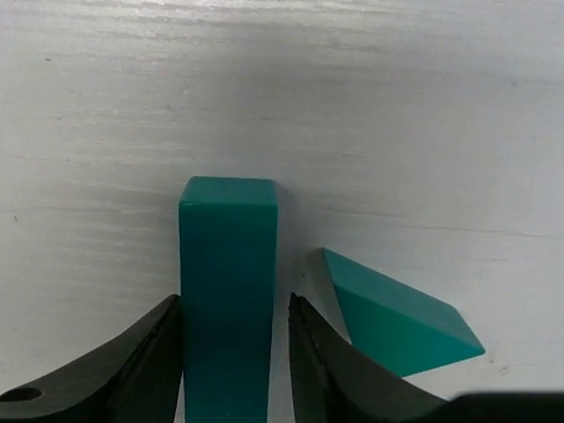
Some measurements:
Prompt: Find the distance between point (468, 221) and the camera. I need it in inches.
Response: 5.9

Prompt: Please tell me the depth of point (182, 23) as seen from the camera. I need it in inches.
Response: 5.0

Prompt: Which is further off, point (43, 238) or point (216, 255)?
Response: point (43, 238)

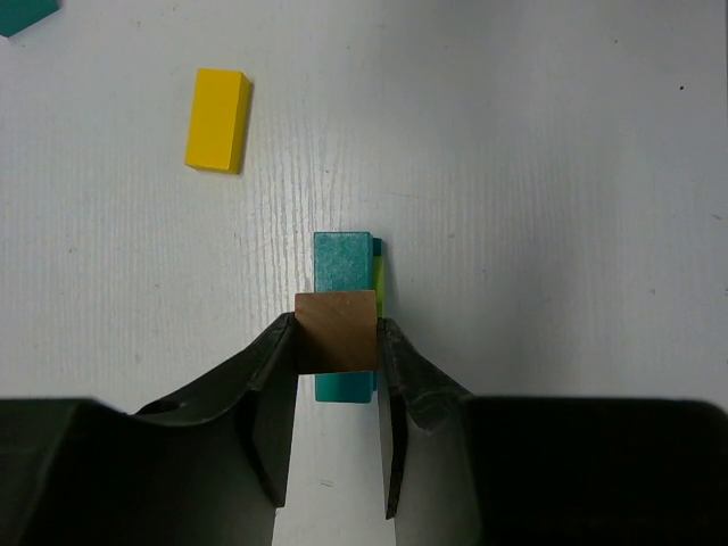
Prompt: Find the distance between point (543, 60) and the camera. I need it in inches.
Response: 8.7

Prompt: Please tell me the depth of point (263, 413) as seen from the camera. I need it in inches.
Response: 3.5

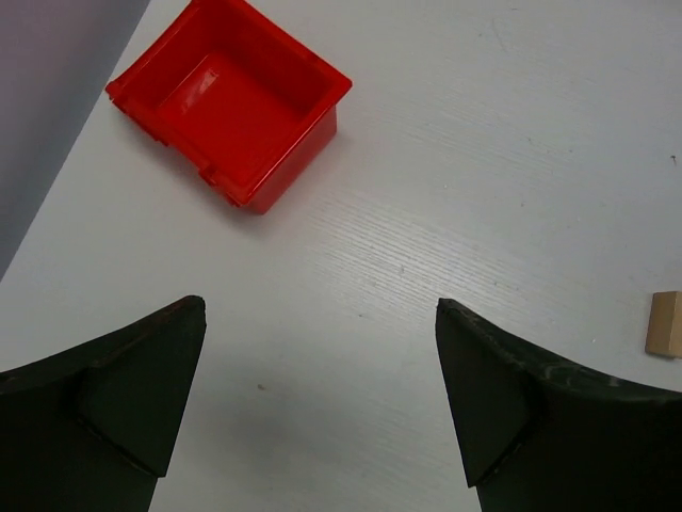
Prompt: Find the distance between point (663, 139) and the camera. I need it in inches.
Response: 14.4

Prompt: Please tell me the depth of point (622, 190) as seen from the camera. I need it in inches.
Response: 14.2

